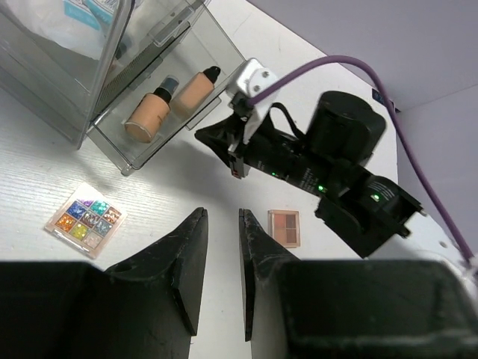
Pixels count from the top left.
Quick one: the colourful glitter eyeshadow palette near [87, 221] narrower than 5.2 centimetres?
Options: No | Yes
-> No
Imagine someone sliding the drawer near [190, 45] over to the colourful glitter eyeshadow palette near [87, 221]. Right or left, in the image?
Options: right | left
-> left
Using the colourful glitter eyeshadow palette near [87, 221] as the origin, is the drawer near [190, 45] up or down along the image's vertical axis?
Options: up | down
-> up
